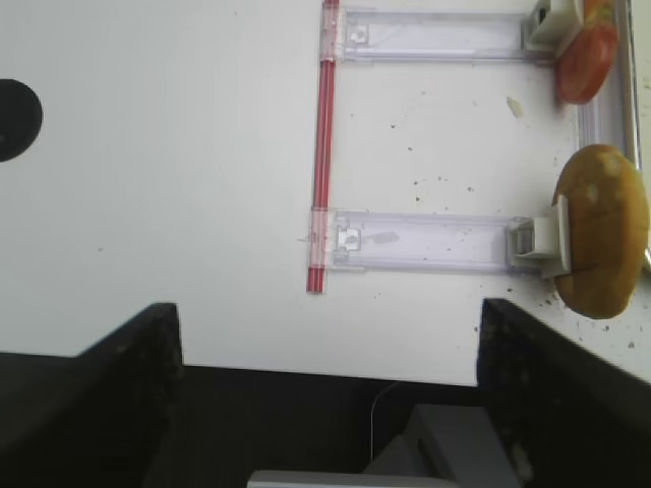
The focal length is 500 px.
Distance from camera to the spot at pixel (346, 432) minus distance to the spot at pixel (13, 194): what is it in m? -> 0.528 m
